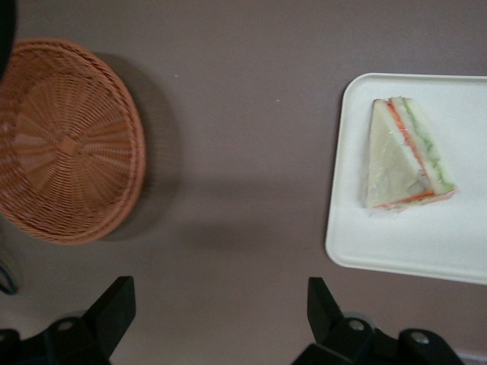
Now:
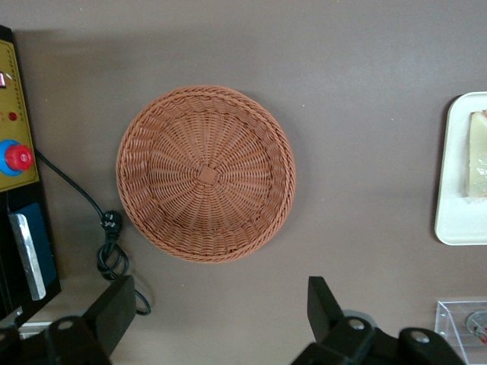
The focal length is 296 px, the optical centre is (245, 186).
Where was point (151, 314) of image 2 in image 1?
[19, 294]
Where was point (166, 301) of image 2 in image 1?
[33, 282]
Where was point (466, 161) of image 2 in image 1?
[367, 162]
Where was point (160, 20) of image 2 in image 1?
out of view
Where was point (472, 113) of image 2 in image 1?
[374, 101]
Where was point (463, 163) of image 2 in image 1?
[363, 163]
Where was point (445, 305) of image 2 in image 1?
hidden
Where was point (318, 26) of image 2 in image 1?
out of view
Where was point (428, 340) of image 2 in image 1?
on the gripper
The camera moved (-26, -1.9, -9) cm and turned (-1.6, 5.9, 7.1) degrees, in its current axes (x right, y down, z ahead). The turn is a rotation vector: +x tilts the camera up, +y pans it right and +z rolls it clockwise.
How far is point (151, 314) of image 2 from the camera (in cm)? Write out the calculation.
Same point in image 1: (19, 294)
Lens distortion: small
Without the rotation = (19, 294) rotated by (1.6, -5.9, -7.1) degrees = (-14, 325)
Parallax in x = -14 − 151 = -165 px
Pixels from centre = -14 − 245 = -259 px
Depth = (focal length × move right − pixels from centre × move ahead) ÷ parallax = (296 × (-26) − (-259) × (-9)) ÷ (-165) = (-7696 − 2331) ÷ (-165) = -10027 ÷ (-165) = 60.8 cm
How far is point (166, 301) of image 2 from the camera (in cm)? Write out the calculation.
Same point in image 1: (33, 282)
Lens distortion: small
Without the rotation = (33, 282) rotated by (1.6, -5.9, -7.1) degrees = (0, 310)
Parallax in x = 0 − 166 = -166 px
Pixels from centre = 0 − 245 = -245 px
Depth = (focal length × move right − pixels from centre × move ahead) ÷ parallax = (296 × (-26) − (-245) × (-9)) ÷ (-166) = (-7696 − 2205) ÷ (-166) = -9901 ÷ (-166) = 59.6 cm
